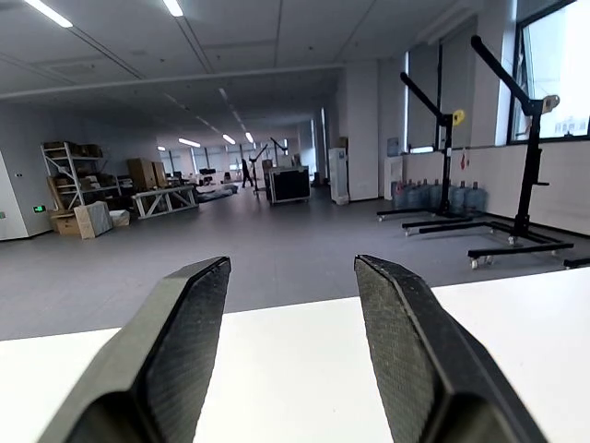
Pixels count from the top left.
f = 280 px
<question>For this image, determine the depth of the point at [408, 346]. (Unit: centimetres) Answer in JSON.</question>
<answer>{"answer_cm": 6.2}</answer>
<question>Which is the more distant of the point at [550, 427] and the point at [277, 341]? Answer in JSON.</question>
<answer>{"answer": "point at [277, 341]"}</answer>
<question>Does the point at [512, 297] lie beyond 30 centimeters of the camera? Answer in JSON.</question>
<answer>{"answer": true}</answer>
